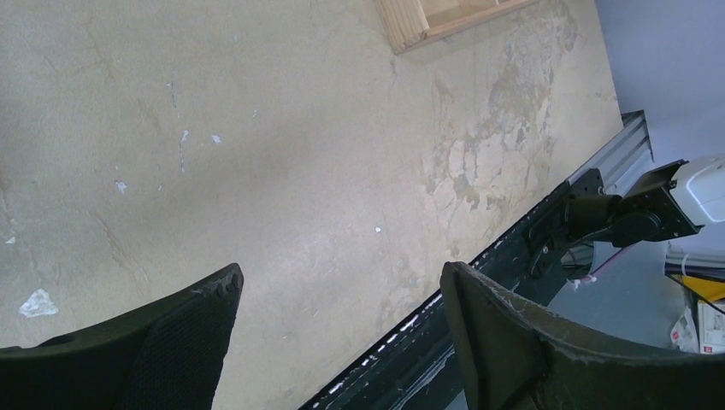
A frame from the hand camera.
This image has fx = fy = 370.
Figure out the distance from the fingertips to the wooden tray near <421, 20>. Answer in metres. Reply in plain English.
Answer:
It's 0.263 meters.
